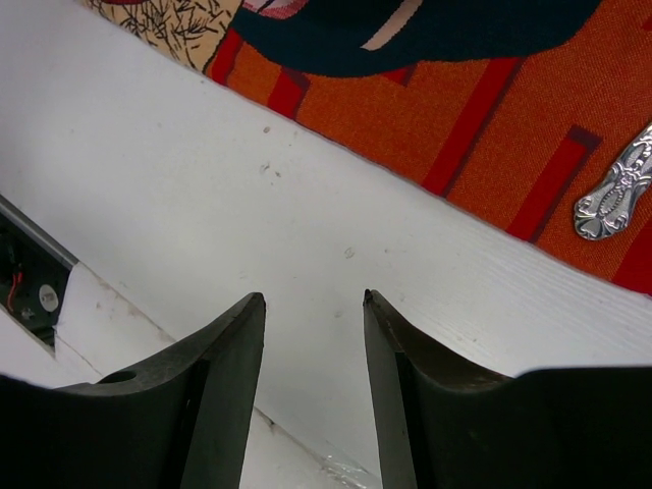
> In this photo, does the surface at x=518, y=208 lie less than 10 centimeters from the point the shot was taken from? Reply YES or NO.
NO
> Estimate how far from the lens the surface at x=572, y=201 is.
around 21.2 centimeters
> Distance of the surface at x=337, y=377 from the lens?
around 29.6 centimeters
